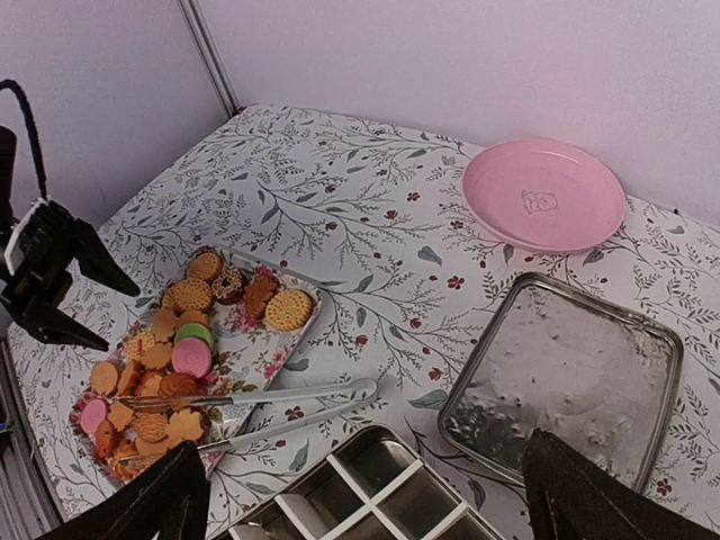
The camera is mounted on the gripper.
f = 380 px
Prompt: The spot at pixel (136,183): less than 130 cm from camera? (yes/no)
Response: yes

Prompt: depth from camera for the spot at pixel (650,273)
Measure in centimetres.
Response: About 32.7 cm from the camera.

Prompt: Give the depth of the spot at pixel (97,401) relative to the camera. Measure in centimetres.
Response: That's 35.4 cm.

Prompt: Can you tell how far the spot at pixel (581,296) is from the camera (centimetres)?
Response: It's about 33.0 cm away.

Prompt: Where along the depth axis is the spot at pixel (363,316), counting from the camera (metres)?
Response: Roughly 0.373 m from the viewpoint.

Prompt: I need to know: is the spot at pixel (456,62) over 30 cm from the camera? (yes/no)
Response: yes

